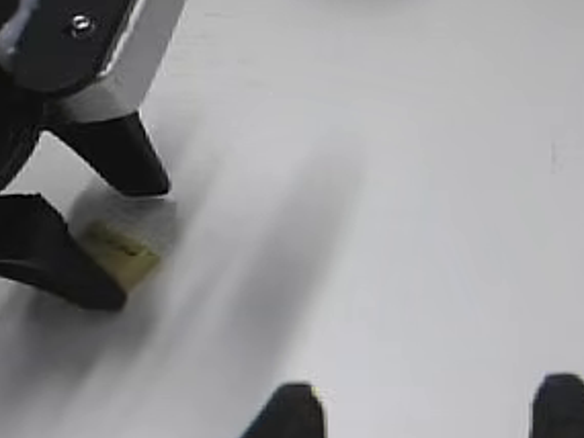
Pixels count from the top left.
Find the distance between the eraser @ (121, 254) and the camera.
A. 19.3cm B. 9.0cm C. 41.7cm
C
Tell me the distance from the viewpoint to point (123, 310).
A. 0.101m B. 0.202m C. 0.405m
C
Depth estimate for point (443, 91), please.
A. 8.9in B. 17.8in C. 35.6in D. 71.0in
B
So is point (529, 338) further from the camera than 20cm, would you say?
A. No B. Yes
B
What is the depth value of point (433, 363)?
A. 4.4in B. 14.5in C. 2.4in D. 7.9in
B
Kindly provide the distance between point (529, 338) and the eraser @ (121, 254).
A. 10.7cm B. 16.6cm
B
